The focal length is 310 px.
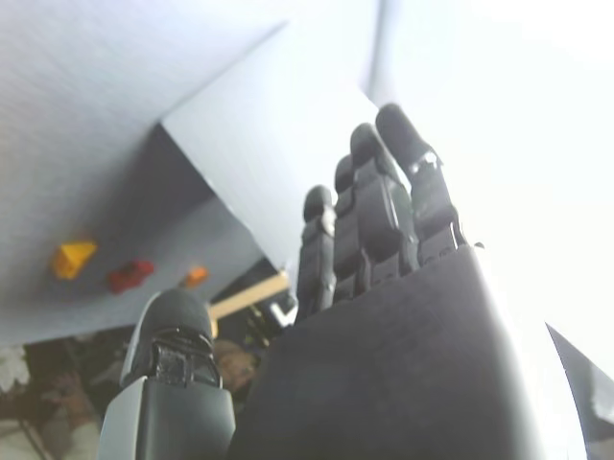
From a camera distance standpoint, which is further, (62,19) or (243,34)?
(243,34)

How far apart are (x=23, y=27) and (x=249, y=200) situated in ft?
0.503

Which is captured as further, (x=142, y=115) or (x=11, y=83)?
(x=142, y=115)

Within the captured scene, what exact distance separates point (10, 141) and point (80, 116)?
0.144 feet

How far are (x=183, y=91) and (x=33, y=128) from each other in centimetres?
10.6

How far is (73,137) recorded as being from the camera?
8.87 inches

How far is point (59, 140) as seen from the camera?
0.220m

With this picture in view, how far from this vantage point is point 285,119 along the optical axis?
25.6 cm

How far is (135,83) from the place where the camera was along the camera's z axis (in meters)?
0.225

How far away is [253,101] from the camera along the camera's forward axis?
260 millimetres

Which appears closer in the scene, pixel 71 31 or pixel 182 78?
pixel 71 31

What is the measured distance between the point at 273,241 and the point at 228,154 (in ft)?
0.265

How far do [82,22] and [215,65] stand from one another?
9.8 centimetres

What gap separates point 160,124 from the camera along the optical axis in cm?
26.9

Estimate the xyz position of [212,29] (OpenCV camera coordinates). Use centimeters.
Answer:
(-8.5, -15.9, 23.1)

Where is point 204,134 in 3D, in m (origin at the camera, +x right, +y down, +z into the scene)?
(-0.101, -0.090, 0.257)

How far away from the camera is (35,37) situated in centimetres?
16.3

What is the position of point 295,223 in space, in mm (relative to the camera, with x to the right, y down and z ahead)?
(-26, -16, 241)

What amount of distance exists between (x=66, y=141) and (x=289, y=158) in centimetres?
16.0

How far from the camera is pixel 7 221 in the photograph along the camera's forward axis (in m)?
0.243

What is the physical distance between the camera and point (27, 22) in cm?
15.5
